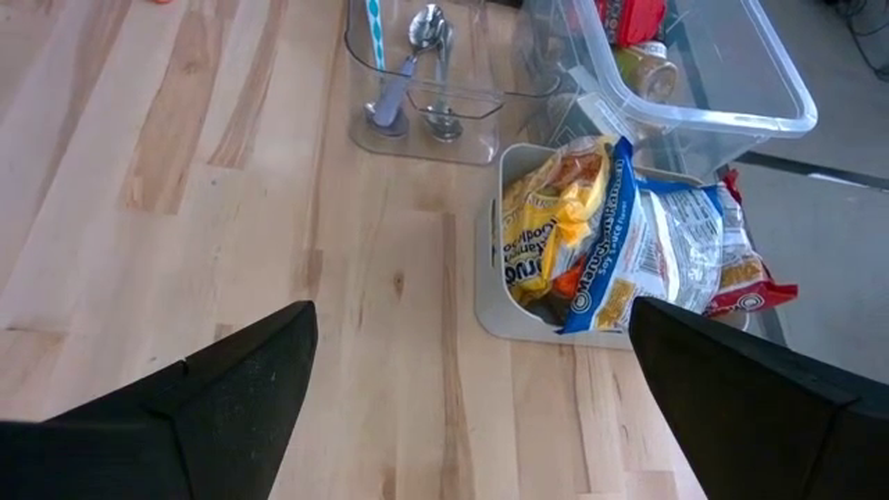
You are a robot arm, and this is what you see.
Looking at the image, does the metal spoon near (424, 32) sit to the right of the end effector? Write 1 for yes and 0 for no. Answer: 0
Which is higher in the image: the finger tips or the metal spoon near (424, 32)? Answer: the metal spoon near (424, 32)
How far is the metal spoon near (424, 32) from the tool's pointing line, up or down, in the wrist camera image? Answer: up: 10.1 cm
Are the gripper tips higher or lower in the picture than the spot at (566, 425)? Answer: higher
